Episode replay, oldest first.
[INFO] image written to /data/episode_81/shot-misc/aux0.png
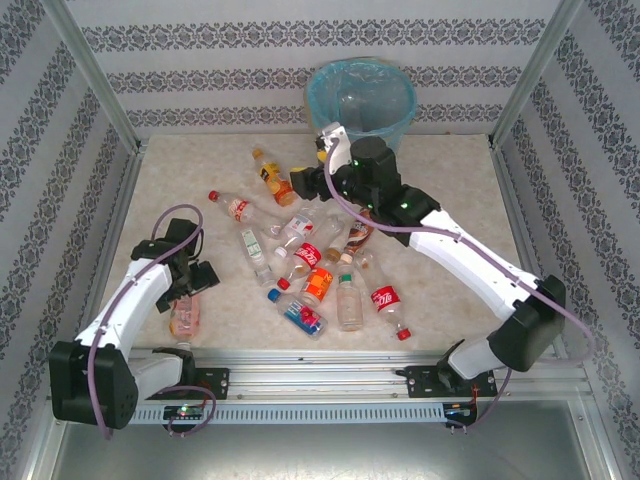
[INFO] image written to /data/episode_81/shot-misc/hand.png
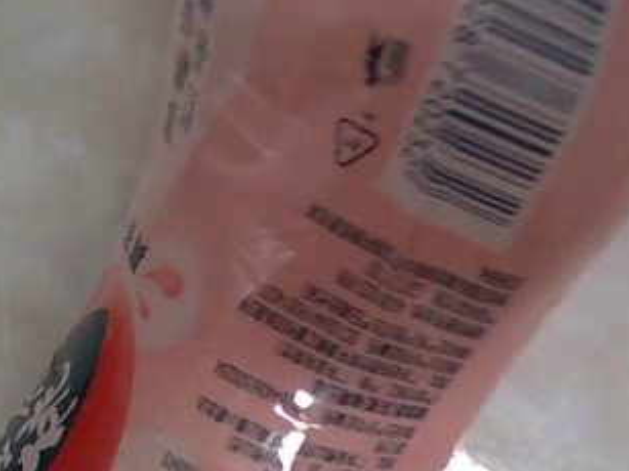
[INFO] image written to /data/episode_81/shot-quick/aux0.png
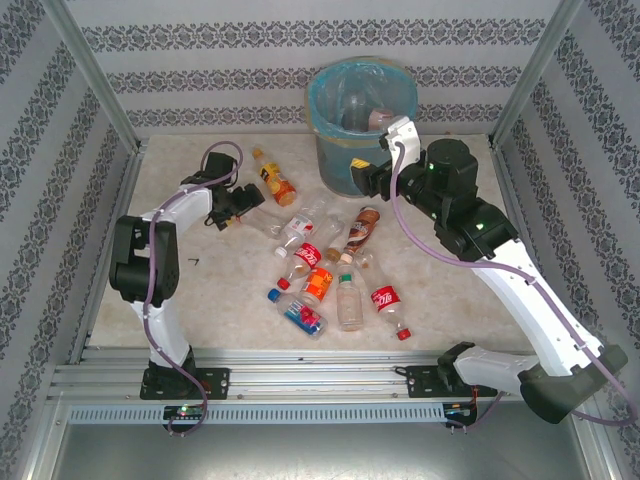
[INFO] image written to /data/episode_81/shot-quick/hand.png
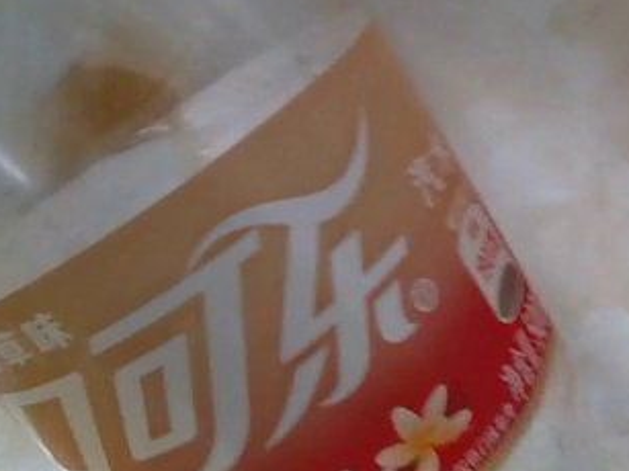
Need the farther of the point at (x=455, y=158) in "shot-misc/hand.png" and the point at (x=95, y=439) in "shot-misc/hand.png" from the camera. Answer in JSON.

{"result": "point at (x=95, y=439) in \"shot-misc/hand.png\""}

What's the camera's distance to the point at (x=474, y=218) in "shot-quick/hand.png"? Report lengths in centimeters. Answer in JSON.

{"result_cm": 8.8}

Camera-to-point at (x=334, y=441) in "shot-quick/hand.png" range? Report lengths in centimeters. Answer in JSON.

{"result_cm": 7.7}

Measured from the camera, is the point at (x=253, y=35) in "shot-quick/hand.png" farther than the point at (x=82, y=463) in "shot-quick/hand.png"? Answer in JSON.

{"result": true}

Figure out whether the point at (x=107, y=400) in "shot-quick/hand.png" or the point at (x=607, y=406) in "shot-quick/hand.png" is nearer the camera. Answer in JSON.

{"result": "point at (x=107, y=400) in \"shot-quick/hand.png\""}

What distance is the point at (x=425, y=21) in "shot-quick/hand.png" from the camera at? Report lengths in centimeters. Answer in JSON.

{"result_cm": 13.9}

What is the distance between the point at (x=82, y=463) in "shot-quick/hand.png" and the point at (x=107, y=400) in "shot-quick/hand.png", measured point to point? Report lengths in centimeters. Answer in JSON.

{"result_cm": 1.0}

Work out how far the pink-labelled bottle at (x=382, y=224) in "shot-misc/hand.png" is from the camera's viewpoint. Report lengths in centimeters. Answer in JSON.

{"result_cm": 8.9}

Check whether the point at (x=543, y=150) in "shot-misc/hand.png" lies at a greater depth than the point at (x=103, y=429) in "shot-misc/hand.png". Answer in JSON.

{"result": false}

